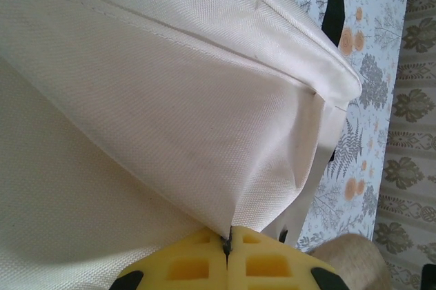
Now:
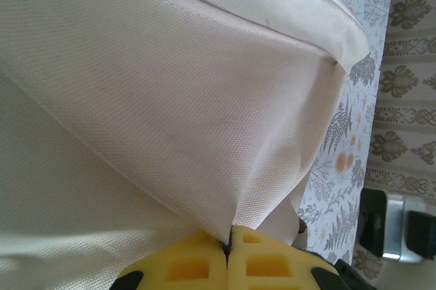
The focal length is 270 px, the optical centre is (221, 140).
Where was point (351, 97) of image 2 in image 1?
[361, 121]
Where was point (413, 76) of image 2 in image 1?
[429, 100]
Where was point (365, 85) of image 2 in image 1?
[376, 108]
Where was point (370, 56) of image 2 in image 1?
[381, 79]
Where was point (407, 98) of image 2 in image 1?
[422, 123]
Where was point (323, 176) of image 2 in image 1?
[330, 203]
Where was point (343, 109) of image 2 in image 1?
[352, 133]
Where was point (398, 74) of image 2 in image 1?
[412, 97]
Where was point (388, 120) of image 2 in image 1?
[402, 145]
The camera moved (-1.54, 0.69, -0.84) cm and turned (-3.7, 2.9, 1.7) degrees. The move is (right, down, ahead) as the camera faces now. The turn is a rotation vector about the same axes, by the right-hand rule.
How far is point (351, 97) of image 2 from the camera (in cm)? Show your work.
In image 1: (361, 121)
Lens distortion: small
Corrected for the turn = (361, 121) rotated by (3.7, -2.9, -1.7) degrees = (344, 100)
Disparity in x = 344 - 351 = -7 px, too small to triangulate
Estimated depth ≈ 46.7 cm
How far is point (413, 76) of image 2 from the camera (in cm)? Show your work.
In image 1: (429, 100)
Lens distortion: small
Corrected for the turn = (429, 100) rotated by (3.7, -2.9, -1.7) degrees = (409, 78)
Disparity in x = 409 - 413 = -4 px, too small to triangulate
Estimated depth ≈ 54.7 cm
